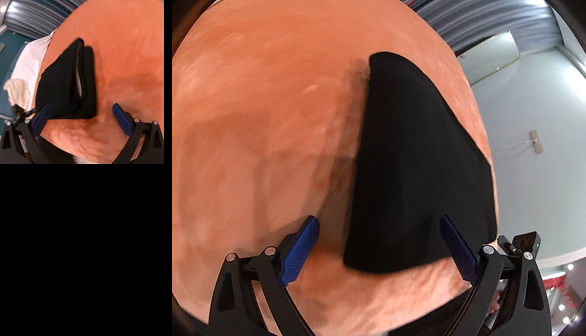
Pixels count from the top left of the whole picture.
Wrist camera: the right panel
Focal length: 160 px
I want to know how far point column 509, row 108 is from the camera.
The camera is 110.6 centimetres from point column 509, row 108.
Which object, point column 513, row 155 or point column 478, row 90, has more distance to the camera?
It's point column 478, row 90.
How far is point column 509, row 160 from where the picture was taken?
It's about 102.9 centimetres away.
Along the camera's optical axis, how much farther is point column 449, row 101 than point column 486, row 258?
That's about 26.4 centimetres.
